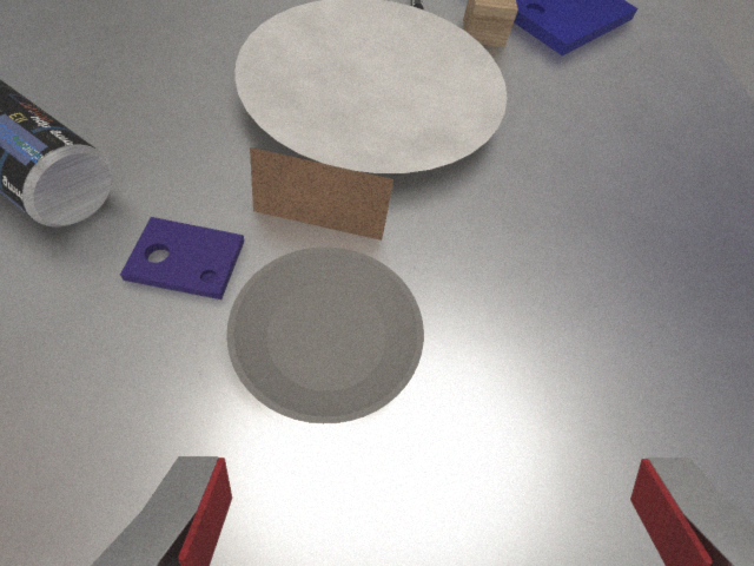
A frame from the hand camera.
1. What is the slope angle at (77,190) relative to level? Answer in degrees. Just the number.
90
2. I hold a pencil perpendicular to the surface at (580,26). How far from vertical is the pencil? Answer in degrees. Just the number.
0
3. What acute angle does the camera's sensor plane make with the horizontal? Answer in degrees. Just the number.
32
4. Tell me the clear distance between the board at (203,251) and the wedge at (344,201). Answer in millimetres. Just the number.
30
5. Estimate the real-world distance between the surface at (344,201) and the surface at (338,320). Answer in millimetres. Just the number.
92
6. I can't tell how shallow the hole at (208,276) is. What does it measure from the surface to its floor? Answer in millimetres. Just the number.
4
